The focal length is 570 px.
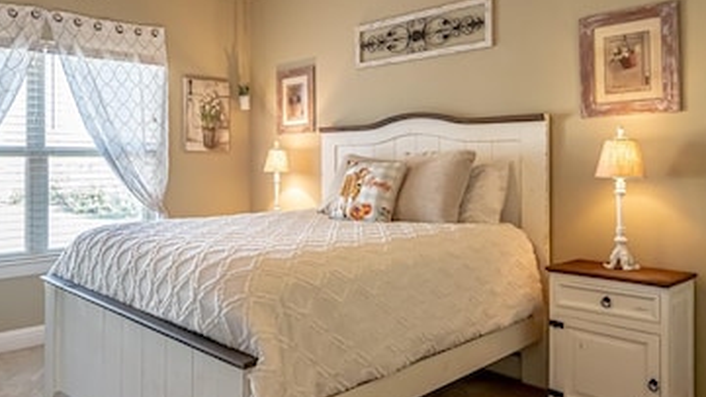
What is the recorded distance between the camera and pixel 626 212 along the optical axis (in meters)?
3.05

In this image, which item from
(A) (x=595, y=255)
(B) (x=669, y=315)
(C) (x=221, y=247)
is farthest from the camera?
(A) (x=595, y=255)

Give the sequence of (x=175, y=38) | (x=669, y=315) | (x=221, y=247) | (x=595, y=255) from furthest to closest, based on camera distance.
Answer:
(x=175, y=38) → (x=595, y=255) → (x=669, y=315) → (x=221, y=247)

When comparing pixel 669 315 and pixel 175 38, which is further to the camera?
pixel 175 38

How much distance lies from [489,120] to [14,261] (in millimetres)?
3103

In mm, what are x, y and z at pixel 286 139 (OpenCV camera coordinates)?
(-556, -480, 4577)

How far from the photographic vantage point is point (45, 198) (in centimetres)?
363

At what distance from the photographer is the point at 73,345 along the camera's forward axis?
2.55 m

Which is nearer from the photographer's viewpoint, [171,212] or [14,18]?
[14,18]

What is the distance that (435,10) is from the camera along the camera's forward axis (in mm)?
3640

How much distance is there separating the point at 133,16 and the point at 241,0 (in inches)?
42.9

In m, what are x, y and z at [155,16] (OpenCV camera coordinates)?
(-1.52, -1.40, 4.10)

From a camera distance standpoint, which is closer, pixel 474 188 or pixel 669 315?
pixel 669 315

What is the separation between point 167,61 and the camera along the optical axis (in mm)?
4187

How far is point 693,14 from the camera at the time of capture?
9.27 ft

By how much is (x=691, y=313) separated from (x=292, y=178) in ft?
8.69

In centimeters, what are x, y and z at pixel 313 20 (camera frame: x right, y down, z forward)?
(-31, -138, 431)

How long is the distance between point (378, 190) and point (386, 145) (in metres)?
0.69

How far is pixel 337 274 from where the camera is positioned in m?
2.05

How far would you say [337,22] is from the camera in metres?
4.17

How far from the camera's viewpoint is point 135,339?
7.16 ft

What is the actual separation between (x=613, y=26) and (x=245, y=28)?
2.88 meters

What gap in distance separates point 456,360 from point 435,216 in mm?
777
